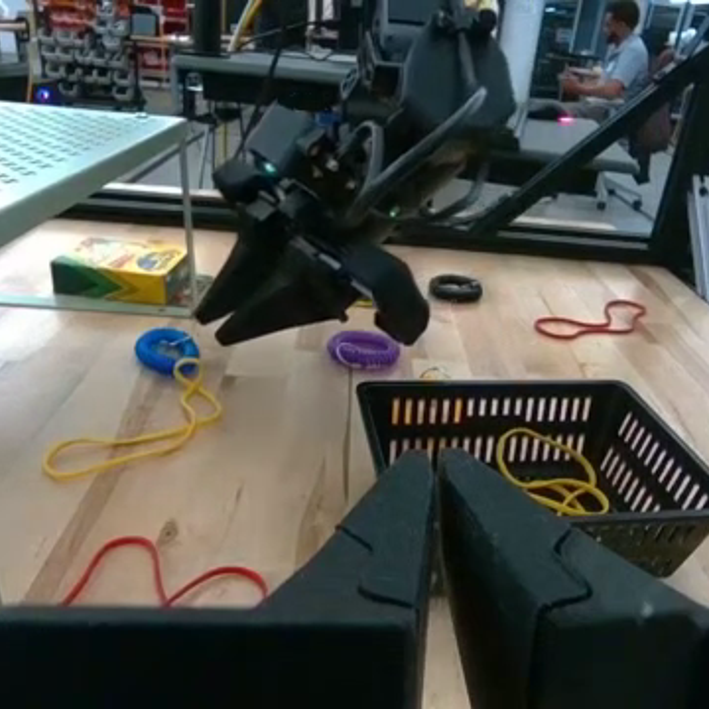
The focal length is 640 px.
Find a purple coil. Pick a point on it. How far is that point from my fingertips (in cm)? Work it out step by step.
Where the fingertips would meet: pixel (437, 472), depth ≈ 11.0 cm
Purple coil: pixel (365, 349), depth ≈ 48.5 cm
Forward = object depth − fingertip depth = 48.5 − 11.0 = 37.5 cm
Right of the fingertips ≈ -2.0 cm
Down from the fingertips ≈ -2.7 cm
Straight-line distance = √(forward² + right² + down²) = √(37.5² + (-2.0)² + (-2.7)²) = 37.7 cm
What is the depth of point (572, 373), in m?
0.494
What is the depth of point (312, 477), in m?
0.353
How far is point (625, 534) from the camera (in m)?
0.269
